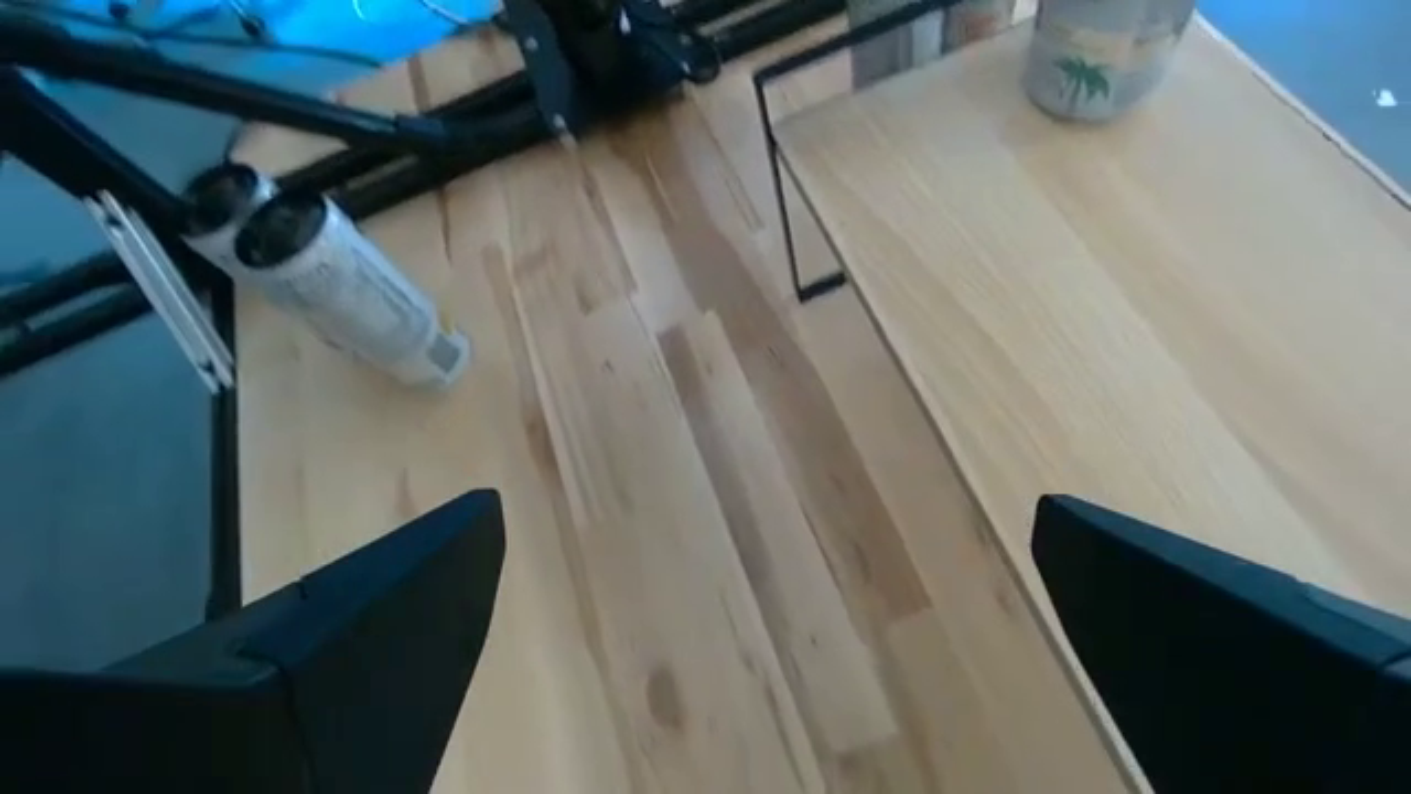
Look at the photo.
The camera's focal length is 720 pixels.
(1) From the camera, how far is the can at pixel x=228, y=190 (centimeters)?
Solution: 40.0 centimeters
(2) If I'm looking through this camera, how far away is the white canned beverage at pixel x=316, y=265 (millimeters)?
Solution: 378 millimeters
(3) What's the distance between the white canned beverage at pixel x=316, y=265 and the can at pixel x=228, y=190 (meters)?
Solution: 0.082 meters
